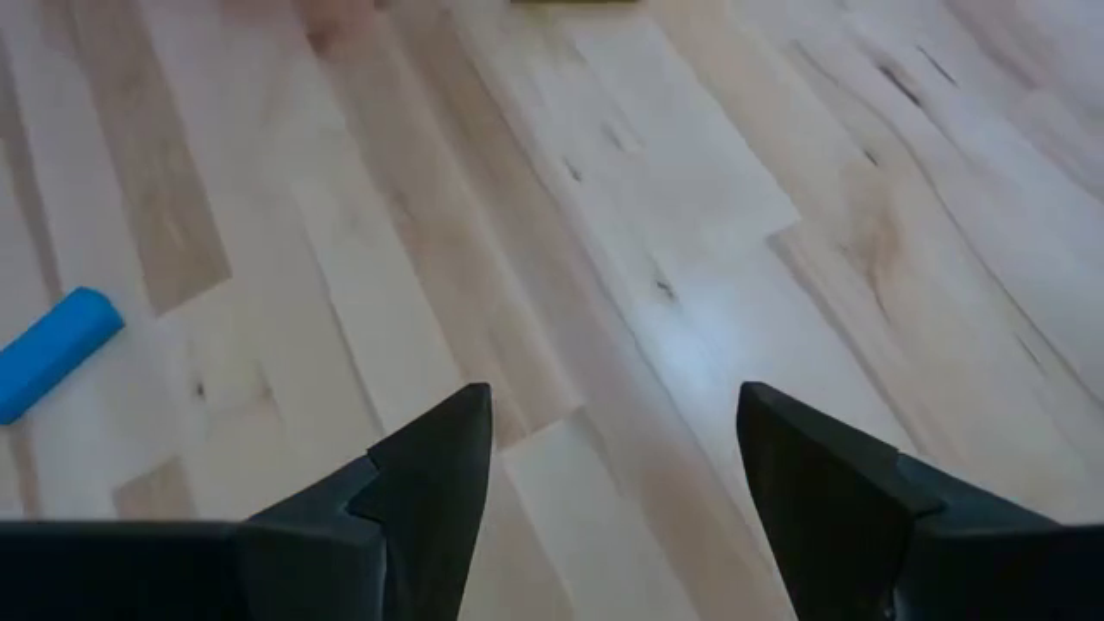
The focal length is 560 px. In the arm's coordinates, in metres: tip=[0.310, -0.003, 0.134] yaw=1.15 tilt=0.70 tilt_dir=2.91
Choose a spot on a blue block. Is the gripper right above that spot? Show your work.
Blue block: pixel (47, 352)
Where the gripper would land: (635, 460)
Offset right in the image ≈ -0.285 m
Offset up in the image ≈ 0.052 m
Image right, in the arm's axes = (cos(yaw), sin(yaw)) = (cos(1.15), sin(1.15)) = (0.408, 0.913)
Image up, in the arm's axes = (-sin(yaw), cos(yaw)) = (-0.913, 0.408)
Move = offset right × image right + offset up × image up = -0.285 × (0.408, 0.913) + 0.052 × (-0.913, 0.408) = (-0.164, -0.239) m
New position = tip + move = (0.310, -0.003) + (-0.164, -0.239) = (0.146, -0.242) m
Length of the move = √((-0.164)² + (-0.239)²) = 0.290 m
Lined up (within 0.02 m)? 0.290 ≥ 0.02, so no
